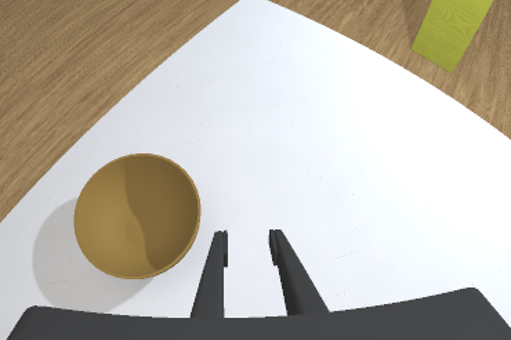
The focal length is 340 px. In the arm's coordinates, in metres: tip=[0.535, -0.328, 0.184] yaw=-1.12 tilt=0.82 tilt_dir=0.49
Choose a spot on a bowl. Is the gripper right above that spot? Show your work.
Bowl: pixel (137, 216)
Spot straight below the gripper: (245, 289)
Gap right in the image: about -0.129 m
Gap up in the image: about 0.089 m
Image right, in the arm's axes = (cos(yaw), sin(yaw)) = (cos(-1.12), sin(-1.12)) = (0.436, -0.900)
Image up, in the arm's axes = (-sin(yaw), cos(yaw)) = (0.900, 0.436)
Move = gap right * image right + gap up * image up = -0.129 * (0.436, -0.900) + 0.089 * (0.900, 0.436) = (0.024, 0.155) m
Goal = tip + move = (0.535, -0.328) + (0.024, 0.155) = (0.559, -0.173) m
Length of the move = sqrt(0.024^2 + 0.155^2) = 0.157 m
Lined up (within 0.02 m)? 0.157 >= 0.02, so no
